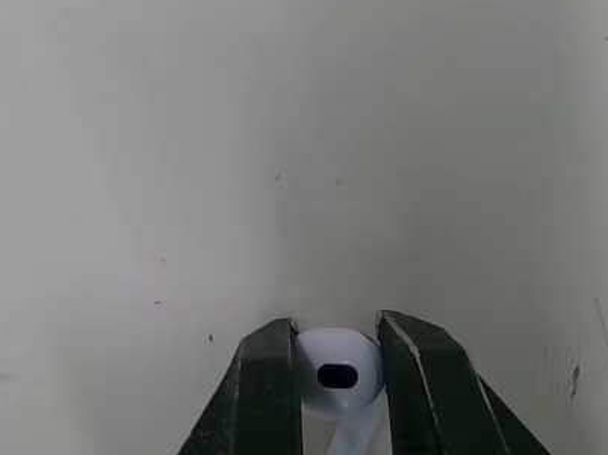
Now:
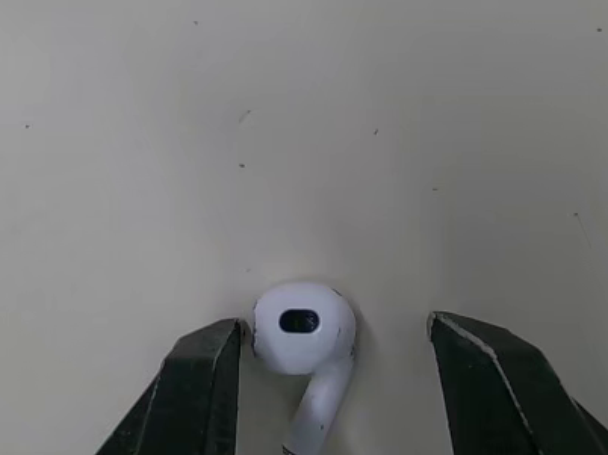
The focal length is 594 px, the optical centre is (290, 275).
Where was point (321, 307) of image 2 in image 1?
moved
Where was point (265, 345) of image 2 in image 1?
moved
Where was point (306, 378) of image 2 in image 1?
moved
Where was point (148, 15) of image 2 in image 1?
out of view
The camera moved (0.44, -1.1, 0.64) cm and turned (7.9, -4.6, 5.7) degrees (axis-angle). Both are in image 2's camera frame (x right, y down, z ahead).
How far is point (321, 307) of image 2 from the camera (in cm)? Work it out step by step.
Same point in image 1: it moved, so can't triangulate
Estimated depth ≈ 9.5 cm
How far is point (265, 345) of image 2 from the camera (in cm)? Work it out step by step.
Same point in image 1: it moved, so can't triangulate
Estimated depth ≈ 9.6 cm
